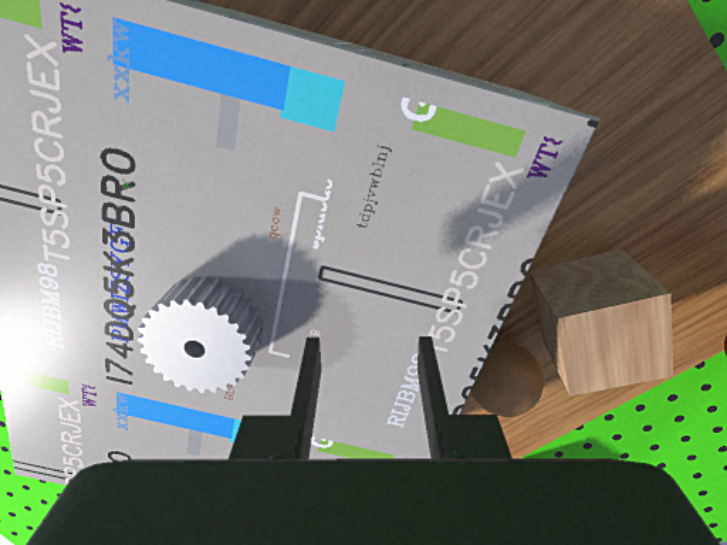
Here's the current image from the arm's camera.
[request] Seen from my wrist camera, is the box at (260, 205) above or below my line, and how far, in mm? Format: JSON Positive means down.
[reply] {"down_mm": -41}
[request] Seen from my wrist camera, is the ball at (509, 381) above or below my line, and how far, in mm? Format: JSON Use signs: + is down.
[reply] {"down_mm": 70}
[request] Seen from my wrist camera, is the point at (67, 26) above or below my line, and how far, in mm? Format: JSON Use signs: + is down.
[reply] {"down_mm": -96}
